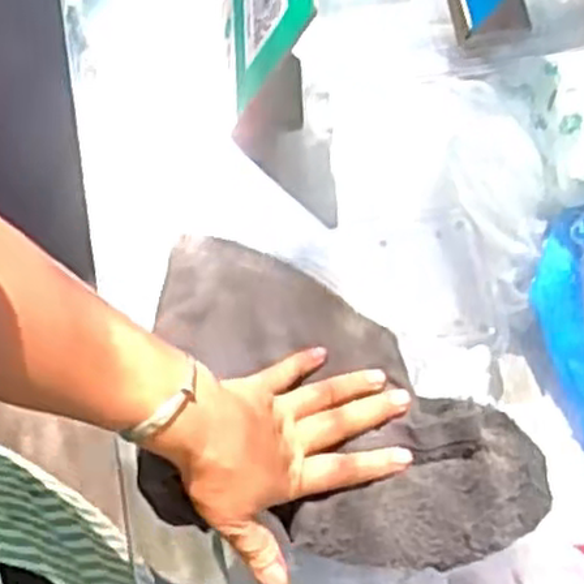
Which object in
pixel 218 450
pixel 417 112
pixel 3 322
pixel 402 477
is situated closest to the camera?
pixel 3 322

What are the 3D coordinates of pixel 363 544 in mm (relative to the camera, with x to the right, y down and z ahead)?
(43, 151, 545)

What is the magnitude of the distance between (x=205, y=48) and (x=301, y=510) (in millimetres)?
396

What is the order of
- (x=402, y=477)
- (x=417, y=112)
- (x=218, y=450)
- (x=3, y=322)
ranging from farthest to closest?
1. (x=417, y=112)
2. (x=402, y=477)
3. (x=218, y=450)
4. (x=3, y=322)

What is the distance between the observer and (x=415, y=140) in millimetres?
721

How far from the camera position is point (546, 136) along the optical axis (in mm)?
703

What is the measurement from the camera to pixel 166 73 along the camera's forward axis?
0.76 meters

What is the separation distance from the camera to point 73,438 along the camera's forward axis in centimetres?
140.0

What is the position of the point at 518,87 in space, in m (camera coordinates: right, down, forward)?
(0.177, -0.159, 0.717)

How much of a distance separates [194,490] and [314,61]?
15.24 inches

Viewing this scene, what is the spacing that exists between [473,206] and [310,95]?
0.514 ft

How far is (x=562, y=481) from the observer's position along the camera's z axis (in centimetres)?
75.1

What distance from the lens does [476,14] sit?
0.67 m

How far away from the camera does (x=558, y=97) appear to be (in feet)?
2.32

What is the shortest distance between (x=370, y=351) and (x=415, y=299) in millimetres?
132

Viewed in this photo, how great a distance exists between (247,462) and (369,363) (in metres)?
0.14

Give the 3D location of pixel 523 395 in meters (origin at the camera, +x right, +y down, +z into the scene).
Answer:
(0.196, 0.088, 0.771)

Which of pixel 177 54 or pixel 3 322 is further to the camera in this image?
pixel 177 54

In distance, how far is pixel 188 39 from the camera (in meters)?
0.75

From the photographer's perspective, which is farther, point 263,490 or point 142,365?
point 263,490

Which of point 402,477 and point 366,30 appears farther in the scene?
point 366,30

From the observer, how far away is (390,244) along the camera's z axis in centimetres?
72.8

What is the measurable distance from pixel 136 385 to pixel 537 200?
0.41 meters
